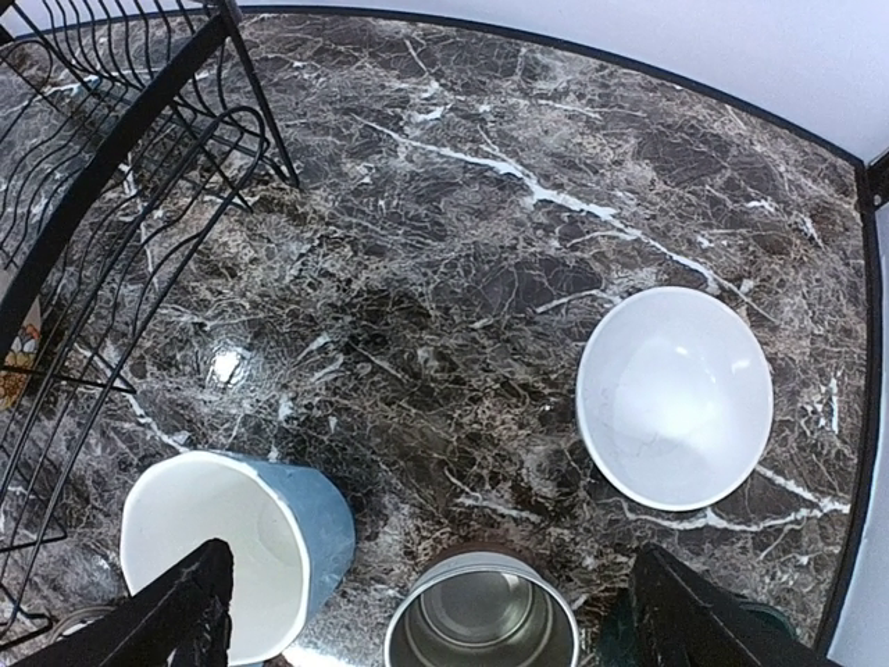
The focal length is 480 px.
Question: In mm, how far is the light blue ceramic mug from the fingertips along x, y and z, given camera axes x right, y down, z forward? Positive values mean it lies in that axis's positive direction from the fingertips.
Answer: (-103, 36, 122)

